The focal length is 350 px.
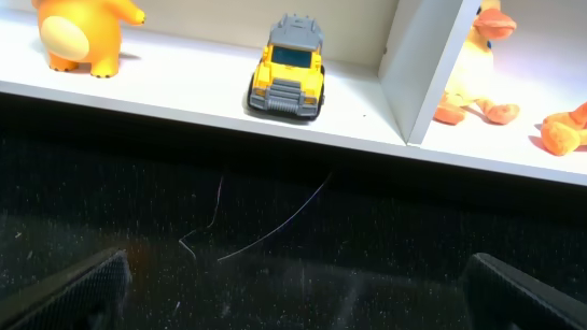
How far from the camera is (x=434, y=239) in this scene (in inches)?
13.66

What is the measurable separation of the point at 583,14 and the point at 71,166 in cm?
55.0

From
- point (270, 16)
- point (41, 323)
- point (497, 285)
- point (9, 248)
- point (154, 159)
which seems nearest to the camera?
point (41, 323)

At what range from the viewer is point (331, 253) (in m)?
0.310

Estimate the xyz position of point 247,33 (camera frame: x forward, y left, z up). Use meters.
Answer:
(0.441, 0.059, 0.167)

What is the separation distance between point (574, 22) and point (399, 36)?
181 millimetres

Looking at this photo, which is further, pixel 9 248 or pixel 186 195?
pixel 186 195

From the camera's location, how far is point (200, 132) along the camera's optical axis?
1.443 feet

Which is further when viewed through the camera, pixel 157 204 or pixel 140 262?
pixel 157 204

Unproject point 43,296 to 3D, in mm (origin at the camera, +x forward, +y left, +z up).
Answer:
(67, 50, -26)

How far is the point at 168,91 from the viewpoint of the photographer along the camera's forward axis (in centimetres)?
30.7

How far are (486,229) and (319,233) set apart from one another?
0.183 metres

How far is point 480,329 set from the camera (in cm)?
9.2

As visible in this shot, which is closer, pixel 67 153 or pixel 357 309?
pixel 357 309

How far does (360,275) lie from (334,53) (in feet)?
0.922

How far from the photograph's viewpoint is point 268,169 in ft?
1.310

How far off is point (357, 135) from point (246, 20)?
0.237m

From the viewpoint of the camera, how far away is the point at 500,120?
34.5cm

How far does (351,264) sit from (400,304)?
49 mm

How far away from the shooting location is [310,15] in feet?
1.393

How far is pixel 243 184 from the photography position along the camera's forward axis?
37.0 cm

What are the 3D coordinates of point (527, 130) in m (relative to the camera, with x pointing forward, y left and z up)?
(0.349, -0.226, 0.033)

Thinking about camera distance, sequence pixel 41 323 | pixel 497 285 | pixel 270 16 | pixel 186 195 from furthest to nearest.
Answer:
pixel 270 16, pixel 186 195, pixel 497 285, pixel 41 323
